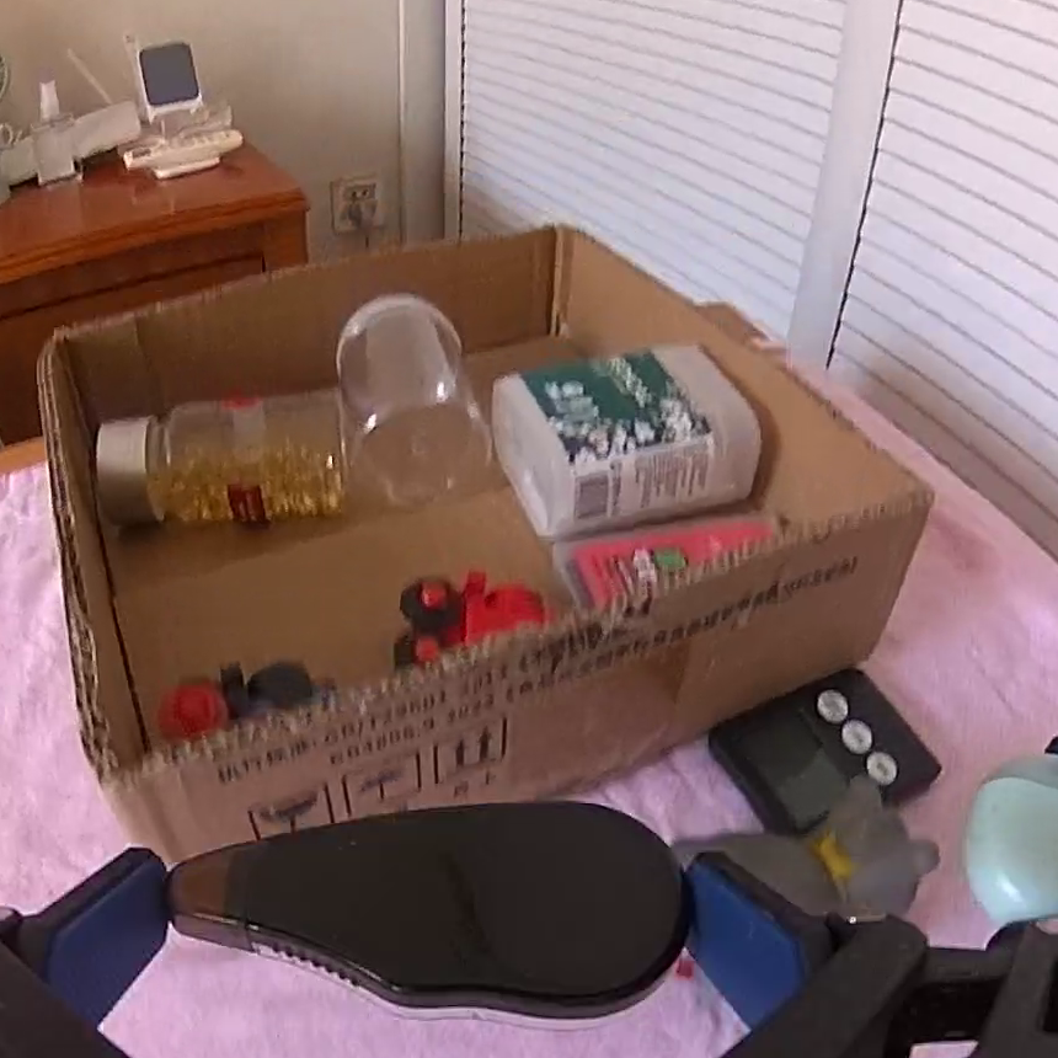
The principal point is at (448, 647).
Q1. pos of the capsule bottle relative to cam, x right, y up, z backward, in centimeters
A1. (-7.2, 6.6, -31.8)

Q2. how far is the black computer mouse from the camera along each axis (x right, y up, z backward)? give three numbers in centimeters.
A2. (0.2, -3.9, -13.3)

